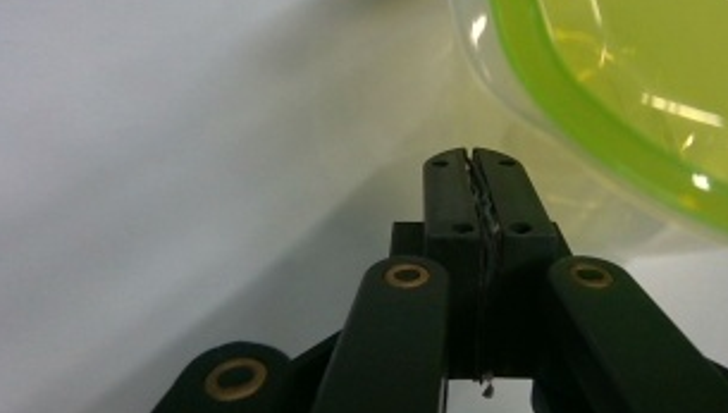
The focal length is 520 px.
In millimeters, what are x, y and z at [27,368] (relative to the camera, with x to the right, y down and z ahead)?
(-61, 29, 103)

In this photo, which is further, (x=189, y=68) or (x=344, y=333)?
(x=189, y=68)

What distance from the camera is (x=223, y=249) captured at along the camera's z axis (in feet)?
0.378

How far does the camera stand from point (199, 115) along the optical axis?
0.124 meters

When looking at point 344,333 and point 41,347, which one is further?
point 41,347

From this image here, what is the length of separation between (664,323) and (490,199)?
0.036 meters

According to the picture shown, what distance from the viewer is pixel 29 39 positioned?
0.125 m

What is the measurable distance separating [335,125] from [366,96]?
0.012m

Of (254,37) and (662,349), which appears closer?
(662,349)

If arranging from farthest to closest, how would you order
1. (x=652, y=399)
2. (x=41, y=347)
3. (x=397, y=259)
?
(x=41, y=347)
(x=397, y=259)
(x=652, y=399)

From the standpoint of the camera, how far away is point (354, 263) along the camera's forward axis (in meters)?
0.118

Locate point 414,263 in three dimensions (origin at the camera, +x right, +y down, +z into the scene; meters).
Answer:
(0.007, 0.008, 0.076)

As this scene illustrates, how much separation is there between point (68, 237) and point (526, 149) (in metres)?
0.104

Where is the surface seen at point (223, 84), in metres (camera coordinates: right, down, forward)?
(-0.034, -0.030, 0.128)

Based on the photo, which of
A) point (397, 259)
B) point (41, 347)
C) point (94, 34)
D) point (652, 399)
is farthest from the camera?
point (94, 34)

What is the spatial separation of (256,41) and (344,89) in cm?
2.5

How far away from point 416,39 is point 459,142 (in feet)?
0.121

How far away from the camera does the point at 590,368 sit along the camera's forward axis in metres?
0.058

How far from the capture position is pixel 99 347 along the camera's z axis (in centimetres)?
10.6

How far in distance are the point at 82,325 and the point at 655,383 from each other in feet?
0.329

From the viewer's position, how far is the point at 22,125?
118mm

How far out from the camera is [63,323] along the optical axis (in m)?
0.106

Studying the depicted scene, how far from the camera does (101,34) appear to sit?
128 millimetres
